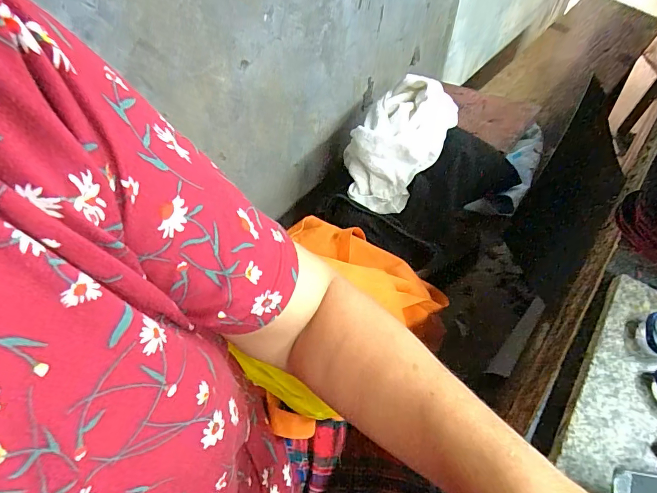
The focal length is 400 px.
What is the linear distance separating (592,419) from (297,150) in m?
0.596

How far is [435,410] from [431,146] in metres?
0.500

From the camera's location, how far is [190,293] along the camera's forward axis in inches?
8.69

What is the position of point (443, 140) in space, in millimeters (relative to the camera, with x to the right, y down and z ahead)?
(191, -175, 643)

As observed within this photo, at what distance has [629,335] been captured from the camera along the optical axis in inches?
12.37

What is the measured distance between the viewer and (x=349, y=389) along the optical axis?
0.255 meters

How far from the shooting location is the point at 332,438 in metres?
0.449

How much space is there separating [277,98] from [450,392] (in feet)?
1.696

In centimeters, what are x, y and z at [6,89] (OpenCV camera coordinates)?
(-10.8, -5.3, 14.7)

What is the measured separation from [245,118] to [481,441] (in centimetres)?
51.9

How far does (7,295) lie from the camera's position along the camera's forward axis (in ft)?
0.490

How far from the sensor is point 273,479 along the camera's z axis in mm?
363

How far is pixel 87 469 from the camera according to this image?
0.188 meters

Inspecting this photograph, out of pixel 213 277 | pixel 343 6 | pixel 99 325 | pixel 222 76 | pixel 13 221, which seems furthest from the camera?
pixel 343 6

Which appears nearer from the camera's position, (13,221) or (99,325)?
(13,221)

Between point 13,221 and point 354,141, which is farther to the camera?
point 354,141

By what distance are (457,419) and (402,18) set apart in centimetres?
74.5

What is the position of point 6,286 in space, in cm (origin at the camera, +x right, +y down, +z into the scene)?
(-11.0, 1.4, 14.9)

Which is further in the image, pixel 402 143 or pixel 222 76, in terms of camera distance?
pixel 402 143

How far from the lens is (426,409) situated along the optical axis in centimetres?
22.4

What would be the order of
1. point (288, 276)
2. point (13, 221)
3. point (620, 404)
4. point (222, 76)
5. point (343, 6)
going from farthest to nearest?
1. point (343, 6)
2. point (222, 76)
3. point (620, 404)
4. point (288, 276)
5. point (13, 221)

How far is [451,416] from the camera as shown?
21.6 centimetres

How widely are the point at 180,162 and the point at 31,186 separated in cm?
6.5
